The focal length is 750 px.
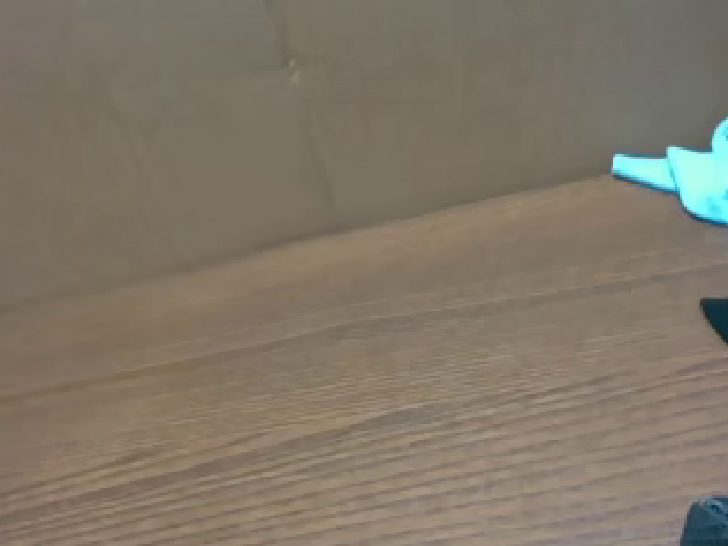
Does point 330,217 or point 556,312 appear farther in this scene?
point 330,217

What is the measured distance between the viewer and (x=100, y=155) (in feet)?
2.053

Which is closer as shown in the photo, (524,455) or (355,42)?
(524,455)

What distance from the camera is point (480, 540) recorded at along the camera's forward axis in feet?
1.059

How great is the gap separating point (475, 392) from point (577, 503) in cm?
9.5

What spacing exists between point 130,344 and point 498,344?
0.289 meters

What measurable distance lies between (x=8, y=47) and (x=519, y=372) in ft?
1.541

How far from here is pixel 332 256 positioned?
60.8 centimetres

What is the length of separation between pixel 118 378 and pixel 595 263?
1.108 feet

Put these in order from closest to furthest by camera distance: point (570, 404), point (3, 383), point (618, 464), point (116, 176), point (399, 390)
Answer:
point (618, 464)
point (570, 404)
point (399, 390)
point (3, 383)
point (116, 176)

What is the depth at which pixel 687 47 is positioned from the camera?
0.571 metres

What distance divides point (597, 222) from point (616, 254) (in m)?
0.051

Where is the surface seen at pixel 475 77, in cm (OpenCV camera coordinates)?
(8.7, -15.4, 58.8)

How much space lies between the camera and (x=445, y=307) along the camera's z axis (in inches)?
19.46

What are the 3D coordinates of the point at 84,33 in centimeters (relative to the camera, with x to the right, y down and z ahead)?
(-22.1, -18.9, 57.6)

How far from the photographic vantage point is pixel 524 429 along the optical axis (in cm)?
37.6

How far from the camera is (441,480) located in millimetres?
360

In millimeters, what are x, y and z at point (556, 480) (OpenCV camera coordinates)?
(86, 93, 341)

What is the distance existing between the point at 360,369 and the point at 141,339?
0.666ft

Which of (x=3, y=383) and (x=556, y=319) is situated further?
(x=3, y=383)

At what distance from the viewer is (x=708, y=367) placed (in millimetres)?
380

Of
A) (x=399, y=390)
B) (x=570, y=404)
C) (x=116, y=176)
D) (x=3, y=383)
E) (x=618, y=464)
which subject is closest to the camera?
(x=618, y=464)

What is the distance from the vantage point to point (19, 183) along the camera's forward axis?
0.640 metres
